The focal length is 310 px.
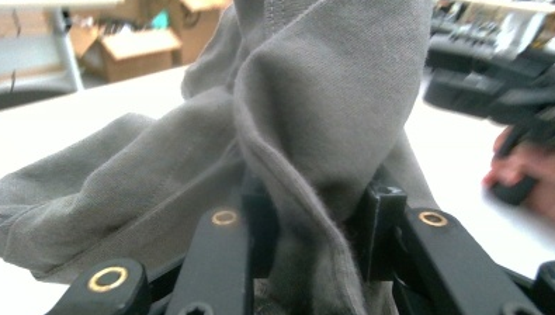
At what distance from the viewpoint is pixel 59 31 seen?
55.66 inches

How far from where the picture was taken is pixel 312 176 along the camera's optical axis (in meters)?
0.08

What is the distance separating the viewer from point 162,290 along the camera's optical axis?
68 mm

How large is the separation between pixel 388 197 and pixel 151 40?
7.483ft

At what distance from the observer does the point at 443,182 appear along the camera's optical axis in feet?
0.93

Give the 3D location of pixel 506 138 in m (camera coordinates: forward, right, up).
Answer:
(0.221, 0.168, 0.014)

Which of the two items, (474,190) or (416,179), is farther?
(474,190)

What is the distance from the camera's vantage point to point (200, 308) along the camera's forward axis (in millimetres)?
50

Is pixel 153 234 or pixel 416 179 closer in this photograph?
pixel 416 179

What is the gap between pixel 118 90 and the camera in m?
0.39

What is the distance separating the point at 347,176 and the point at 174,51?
96.37 inches

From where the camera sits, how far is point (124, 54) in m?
1.90

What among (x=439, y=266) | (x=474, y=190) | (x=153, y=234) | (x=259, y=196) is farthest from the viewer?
(x=474, y=190)

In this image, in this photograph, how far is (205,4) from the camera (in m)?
2.24

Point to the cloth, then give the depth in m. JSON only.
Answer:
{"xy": [318, 132], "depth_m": 0.075}

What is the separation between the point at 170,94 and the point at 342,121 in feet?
1.16

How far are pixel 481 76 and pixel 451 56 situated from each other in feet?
0.10

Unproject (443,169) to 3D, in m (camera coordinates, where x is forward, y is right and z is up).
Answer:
(0.302, 0.165, -0.012)
